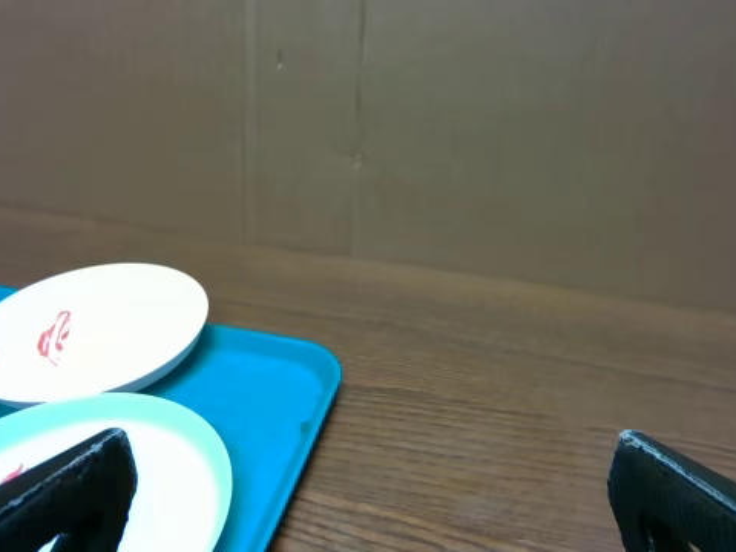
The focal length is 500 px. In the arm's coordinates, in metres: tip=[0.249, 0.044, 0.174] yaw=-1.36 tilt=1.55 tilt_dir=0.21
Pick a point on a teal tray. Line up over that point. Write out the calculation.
Teal tray: pixel (273, 402)
Going straight down, the gripper lands: below the image
Gap right in the image ~ -0.064 m
Gap up in the image ~ 0.227 m
Image right, in the arm's axes = (cos(yaw), sin(yaw)) = (cos(-1.36), sin(-1.36)) = (0.209, -0.978)
Image up, in the arm's axes = (-sin(yaw), cos(yaw)) = (0.978, 0.209)
Move = gap right * image right + gap up * image up = -0.064 * (0.209, -0.978) + 0.227 * (0.978, 0.209) = (0.209, 0.110) m
Target = tip + move = (0.249, 0.044) + (0.209, 0.110) = (0.458, 0.154) m
Length of the move = sqrt(0.209**2 + 0.110**2) = 0.236 m
Lined up already (within 0.02 m)? 0.236 >= 0.02, so no
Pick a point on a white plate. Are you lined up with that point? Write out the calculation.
White plate: pixel (82, 325)
Going straight down, the gripper lands: below the image
Gap right in the image ~ -0.247 m
Gap up in the image ~ 0.301 m
Image right, in the arm's axes = (cos(yaw), sin(yaw)) = (cos(-1.36), sin(-1.36)) = (0.209, -0.978)
Image up, in the arm's axes = (-sin(yaw), cos(yaw)) = (0.978, 0.209)
Move = gap right * image right + gap up * image up = -0.247 * (0.209, -0.978) + 0.301 * (0.978, 0.209) = (0.243, 0.304) m
Target = tip + move = (0.249, 0.044) + (0.243, 0.304) = (0.492, 0.348) m
Length of the move = sqrt(0.243**2 + 0.304**2) = 0.389 m
Lined up (within 0.02 m)? 0.389 >= 0.02, so no
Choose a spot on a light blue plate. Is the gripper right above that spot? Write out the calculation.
Light blue plate: pixel (177, 479)
Going straight down, the gripper lands: below the image
Gap right in the image ~ -0.109 m
Gap up in the image ~ 0.147 m
Image right, in the arm's axes = (cos(yaw), sin(yaw)) = (cos(-1.36), sin(-1.36)) = (0.209, -0.978)
Image up, in the arm's axes = (-sin(yaw), cos(yaw)) = (0.978, 0.209)
Move = gap right * image right + gap up * image up = -0.109 * (0.209, -0.978) + 0.147 * (0.978, 0.209) = (0.121, 0.137) m
Target = tip + move = (0.249, 0.044) + (0.121, 0.137) = (0.370, 0.181) m
Length of the move = sqrt(0.121**2 + 0.137**2) = 0.183 m
Lined up (within 0.02 m)? 0.183 >= 0.02, so no
